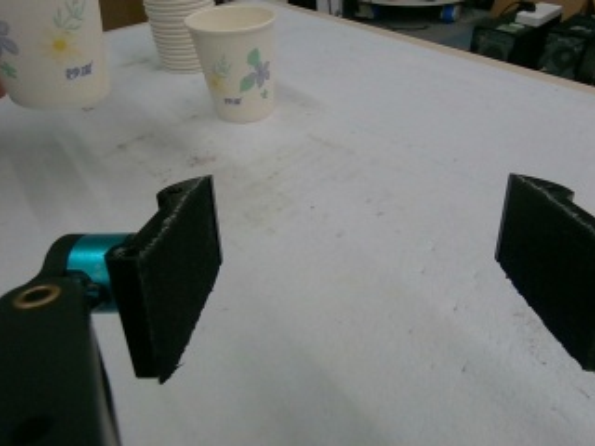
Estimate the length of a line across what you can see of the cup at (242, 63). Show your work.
True size ~ 5.8 cm
Edge pixels: (201, 63), (274, 63)
Size in the image = 274 - 201 = 73 px
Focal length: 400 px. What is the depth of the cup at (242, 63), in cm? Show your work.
Distance = focal length * true size / size in the image = 400 * 5.8 / 73 = 31.8 cm
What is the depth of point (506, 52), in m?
1.420
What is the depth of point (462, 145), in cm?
31.7
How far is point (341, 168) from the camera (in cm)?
29.8
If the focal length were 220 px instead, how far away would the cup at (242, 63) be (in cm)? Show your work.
Distance = focal length * true size / size in the image = 220 * 5.8 / 73 = 17.5 cm
